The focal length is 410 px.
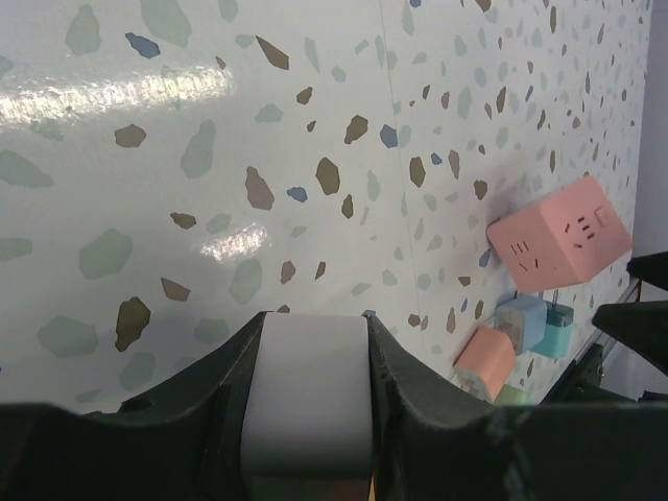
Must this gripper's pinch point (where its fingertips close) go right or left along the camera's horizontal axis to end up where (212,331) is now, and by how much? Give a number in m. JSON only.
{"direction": "left", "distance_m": 0.047}

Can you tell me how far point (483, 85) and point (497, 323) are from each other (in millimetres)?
191

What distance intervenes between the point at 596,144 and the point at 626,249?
0.23 meters

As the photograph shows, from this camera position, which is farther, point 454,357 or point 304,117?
point 454,357

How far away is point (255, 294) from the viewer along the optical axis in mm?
187

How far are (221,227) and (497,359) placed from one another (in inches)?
9.19

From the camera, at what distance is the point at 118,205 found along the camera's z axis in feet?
0.47

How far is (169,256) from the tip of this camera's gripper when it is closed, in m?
0.06

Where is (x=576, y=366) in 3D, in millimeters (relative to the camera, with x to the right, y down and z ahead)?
(303, 145, 518)

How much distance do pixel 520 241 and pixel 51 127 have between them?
0.28 metres

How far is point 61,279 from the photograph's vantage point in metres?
0.14

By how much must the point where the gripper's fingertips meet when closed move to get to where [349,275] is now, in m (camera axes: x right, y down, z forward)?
(0.013, -0.013, 0.077)

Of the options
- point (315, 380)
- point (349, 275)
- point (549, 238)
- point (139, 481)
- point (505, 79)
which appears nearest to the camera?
point (139, 481)

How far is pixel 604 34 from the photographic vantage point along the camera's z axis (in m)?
0.42

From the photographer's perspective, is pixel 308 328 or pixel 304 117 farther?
pixel 304 117

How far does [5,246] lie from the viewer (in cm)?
12.5

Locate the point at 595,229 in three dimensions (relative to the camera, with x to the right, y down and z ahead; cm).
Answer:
(17.4, -1.7, 27.5)

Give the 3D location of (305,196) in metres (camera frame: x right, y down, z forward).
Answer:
(-0.017, -0.028, 0.197)

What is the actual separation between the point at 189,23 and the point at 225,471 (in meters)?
0.15

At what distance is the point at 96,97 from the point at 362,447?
13.6 centimetres

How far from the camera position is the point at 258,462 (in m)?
0.09

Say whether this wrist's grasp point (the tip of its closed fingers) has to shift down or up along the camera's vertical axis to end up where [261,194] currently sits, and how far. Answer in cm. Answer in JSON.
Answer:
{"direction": "up", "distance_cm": 5.1}

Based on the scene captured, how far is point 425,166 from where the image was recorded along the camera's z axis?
0.26 metres

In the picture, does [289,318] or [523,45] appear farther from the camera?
[523,45]

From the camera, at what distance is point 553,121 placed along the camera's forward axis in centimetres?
36.8

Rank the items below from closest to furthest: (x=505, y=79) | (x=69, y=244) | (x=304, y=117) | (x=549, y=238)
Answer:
(x=69, y=244)
(x=304, y=117)
(x=549, y=238)
(x=505, y=79)

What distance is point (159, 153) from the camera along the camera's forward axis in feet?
0.49
